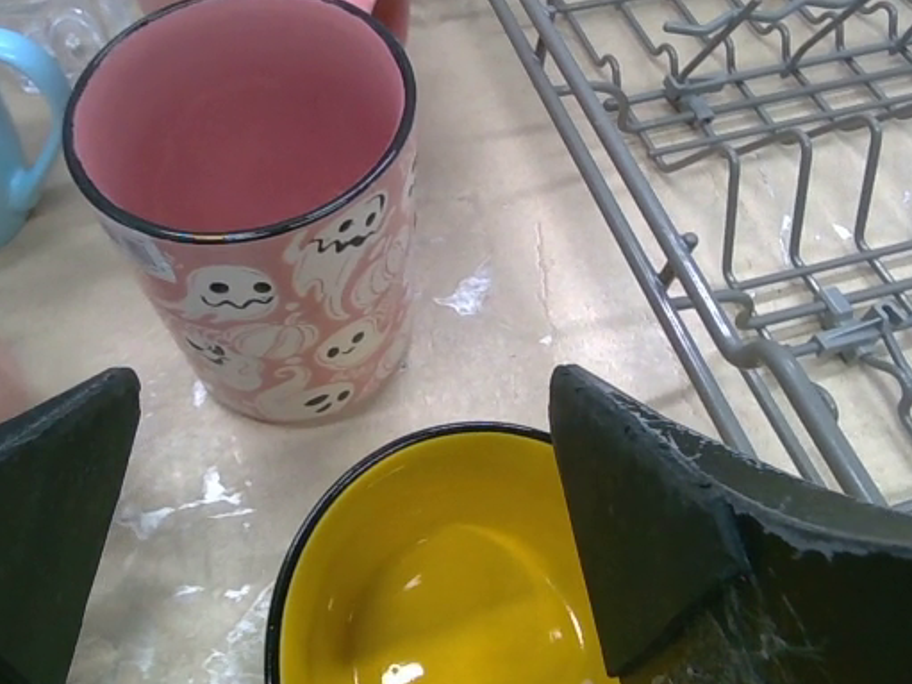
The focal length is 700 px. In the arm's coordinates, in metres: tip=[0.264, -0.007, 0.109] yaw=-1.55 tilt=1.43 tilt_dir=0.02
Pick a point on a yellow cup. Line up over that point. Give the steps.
Yellow cup: at (432, 572)
Going straight down, the gripper lands at: (366, 508)
Gap right in the image ~ 0.021 m
Gap up in the image ~ -0.022 m
Image right, in the arm's axes = (cos(yaw), sin(yaw)) = (cos(-1.55), sin(-1.55)) = (0.021, -1.000)
Image up, in the arm's axes = (-sin(yaw), cos(yaw)) = (1.000, 0.021)
Move = gap right * image right + gap up * image up = 0.021 * (0.021, -1.000) + (-0.022) * (1.000, 0.021) = (-0.022, -0.021) m
New position = tip + move = (0.264, -0.007) + (-0.022, -0.021) = (0.242, -0.028) m
Distance to move = sqrt((-0.022)**2 + (-0.021)**2) = 0.030 m
Already lined up (within 0.02 m)? 0.030 >= 0.02, so no
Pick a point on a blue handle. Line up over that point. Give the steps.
Blue handle: at (0, 45)
Going straight down, the gripper lands at: (366, 508)
Gap right in the image ~ -0.112 m
Gap up in the image ~ 0.118 m
Image right, in the arm's axes = (cos(yaw), sin(yaw)) = (cos(-1.55), sin(-1.55)) = (0.021, -1.000)
Image up, in the arm's axes = (-sin(yaw), cos(yaw)) = (1.000, 0.021)
Move = gap right * image right + gap up * image up = -0.112 * (0.021, -1.000) + 0.118 * (1.000, 0.021) = (0.116, 0.114) m
New position = tip + move = (0.264, -0.007) + (0.116, 0.114) = (0.380, 0.107) m
Distance to move = sqrt(0.116**2 + 0.114**2) = 0.163 m
Already lined up (within 0.02 m)? 0.163 >= 0.02, so no
